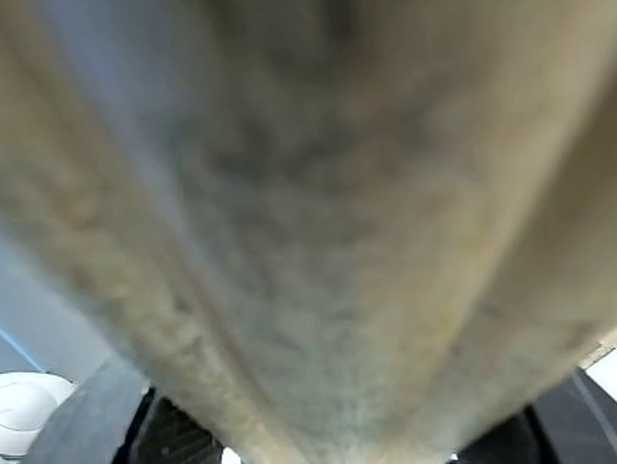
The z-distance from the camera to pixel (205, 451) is 7.4 cm.
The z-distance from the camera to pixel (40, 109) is 4.2 cm.
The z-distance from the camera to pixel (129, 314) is 5.4 cm.
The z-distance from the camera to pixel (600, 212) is 4.1 cm.
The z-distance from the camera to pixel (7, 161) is 4.5 cm.
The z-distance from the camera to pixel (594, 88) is 3.5 cm.
